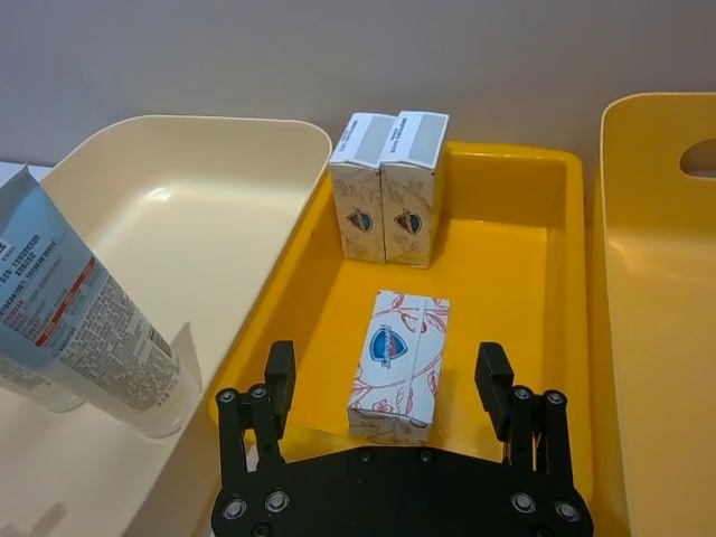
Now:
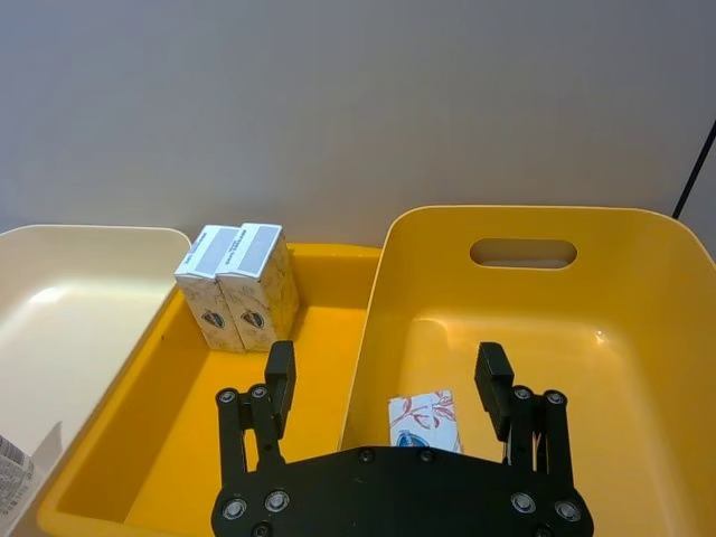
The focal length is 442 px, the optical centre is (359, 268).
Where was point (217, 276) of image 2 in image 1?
[381, 166]
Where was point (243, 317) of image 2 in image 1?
[397, 219]
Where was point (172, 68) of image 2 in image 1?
out of view
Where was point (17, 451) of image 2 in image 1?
[165, 343]
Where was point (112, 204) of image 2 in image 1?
[239, 89]
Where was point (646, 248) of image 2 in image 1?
out of view
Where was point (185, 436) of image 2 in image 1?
[327, 347]
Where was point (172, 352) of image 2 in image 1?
[317, 254]
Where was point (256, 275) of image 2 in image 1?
[431, 166]
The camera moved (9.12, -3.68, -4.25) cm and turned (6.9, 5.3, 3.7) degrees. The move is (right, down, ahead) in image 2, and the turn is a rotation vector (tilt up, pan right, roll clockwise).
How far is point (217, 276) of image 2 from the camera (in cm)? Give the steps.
Same point in image 1: (381, 166)
Lens distortion: small
Corrected for the turn = (381, 166) rotated by (-6.9, -5.3, -3.7) degrees = (335, 221)
Disparity in x = 335 - 217 = 118 px
Pixels from centre = 335 - 359 = -24 px
Depth = (focal length * move right - pixels from centre * move ahead) / disparity = (442 * 9.12 - (-24) * (-4.25)) / 118 = (4031.04 - 102) / 118 = 3929.04 / 118 = 33.3 cm
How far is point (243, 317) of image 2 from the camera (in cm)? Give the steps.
Same point in image 1: (397, 219)
Lens distortion: small
Corrected for the turn = (397, 219) rotated by (-6.9, -5.3, -3.7) degrees = (354, 271)
Disparity in x = 354 - 243 = 111 px
Pixels from centre = 354 - 359 = -5 px
Depth = (focal length * move right - pixels from centre * move ahead) / disparity = (442 * 9.12 - (-5) * (-4.25)) / 111 = (4031.04 - 21.25) / 111 = 4009.79 / 111 = 36.1 cm
